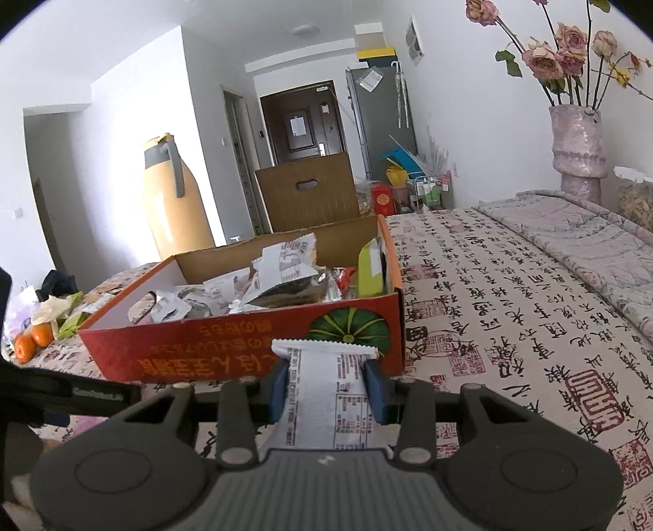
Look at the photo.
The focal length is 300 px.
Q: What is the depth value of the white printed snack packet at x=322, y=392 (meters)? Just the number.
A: 0.117
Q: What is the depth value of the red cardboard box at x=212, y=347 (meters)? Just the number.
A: 0.218
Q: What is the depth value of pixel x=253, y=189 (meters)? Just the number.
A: 3.577
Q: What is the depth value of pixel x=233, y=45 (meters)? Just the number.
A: 2.710
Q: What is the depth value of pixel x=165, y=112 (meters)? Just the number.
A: 2.229
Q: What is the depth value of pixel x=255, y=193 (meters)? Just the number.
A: 3.580
